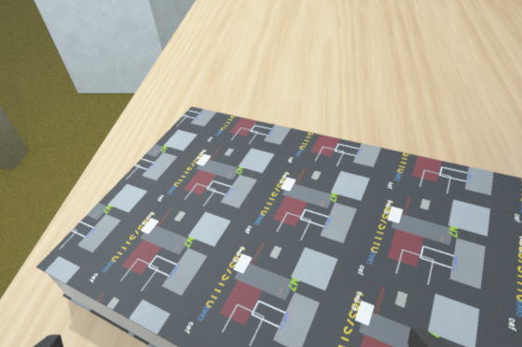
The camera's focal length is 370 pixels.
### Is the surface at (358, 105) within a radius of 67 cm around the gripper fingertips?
yes

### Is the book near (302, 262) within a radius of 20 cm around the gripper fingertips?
yes

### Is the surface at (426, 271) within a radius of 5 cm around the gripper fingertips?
no

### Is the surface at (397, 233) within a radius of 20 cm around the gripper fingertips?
yes

